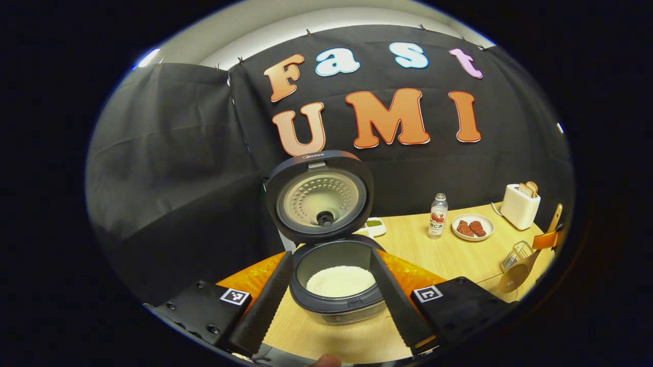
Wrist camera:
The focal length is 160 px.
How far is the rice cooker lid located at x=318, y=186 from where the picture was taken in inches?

Around 12.7 inches.

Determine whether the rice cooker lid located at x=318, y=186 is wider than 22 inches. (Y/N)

N

